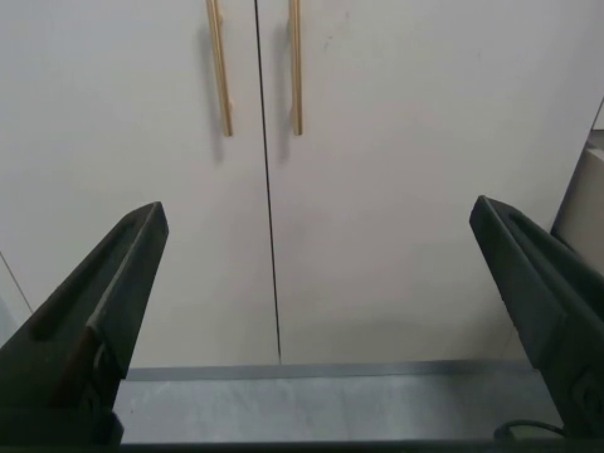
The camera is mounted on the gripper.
Question: What's nearer the camera in this picture, the spot at 209,185 or the spot at 126,23?
1. the spot at 209,185 2. the spot at 126,23
Answer: 2

Question: How far away does the spot at 287,420 sit from the point where this was shot?
1. 495 mm 2. 311 mm 3. 787 mm
Answer: 3

Question: Which is closer to the camera if you compare the spot at 579,269 and the spot at 201,116?
1. the spot at 579,269 2. the spot at 201,116
Answer: 1

Question: Out of the spot at 546,86 and the spot at 471,335, which is closer in?
1. the spot at 546,86 2. the spot at 471,335
Answer: 1

